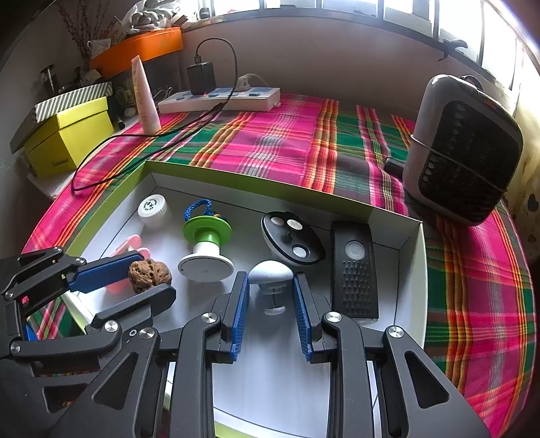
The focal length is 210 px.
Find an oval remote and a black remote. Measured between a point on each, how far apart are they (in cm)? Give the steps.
Oval remote: pixel (292, 237), depth ≈ 12.5 cm
Black remote: pixel (354, 270), depth ≈ 10.8 cm
Gap across the image ≈ 3.9 cm
Depth gap = 12.5 - 10.8 = 1.7 cm
Distance = √(gap across the image² + depth gap²) = √(3.9² + 1.7²) = 4.3 cm
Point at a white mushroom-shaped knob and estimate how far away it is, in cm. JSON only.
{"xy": [272, 275], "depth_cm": 11.0}
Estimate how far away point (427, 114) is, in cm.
11.2
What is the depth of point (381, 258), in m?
0.134
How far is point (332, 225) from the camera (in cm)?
13.2
